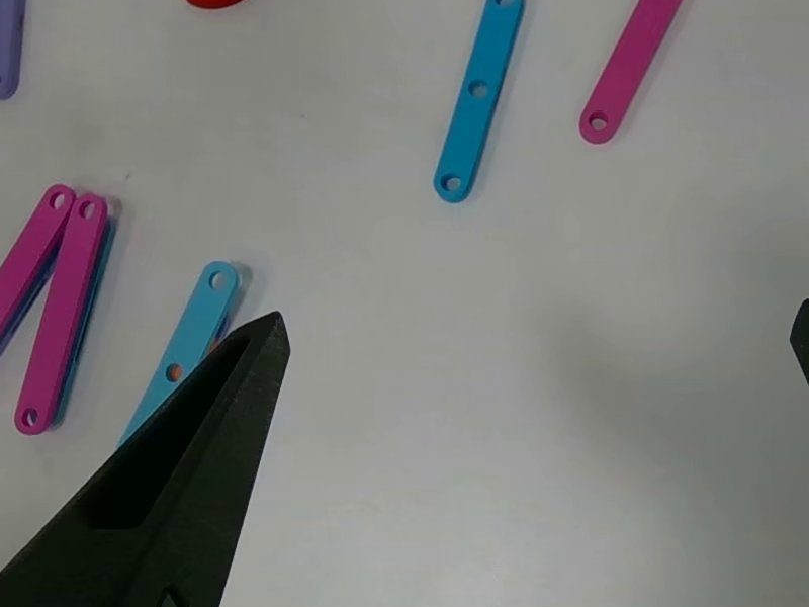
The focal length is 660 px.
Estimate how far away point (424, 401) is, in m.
0.309
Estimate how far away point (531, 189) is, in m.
0.319
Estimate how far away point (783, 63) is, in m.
0.308
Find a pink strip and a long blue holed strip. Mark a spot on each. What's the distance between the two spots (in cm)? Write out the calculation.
Pink strip: pixel (87, 226), depth ≈ 34.4 cm
Long blue holed strip: pixel (460, 167), depth ≈ 31.9 cm
Difference in the image plane ≈ 19.9 cm
Depth difference = 34.4 - 31.9 = 2.5 cm
Total distance = √(difference in the image plane² + depth difference²) = √(19.9² + 2.5²) = 20.1 cm
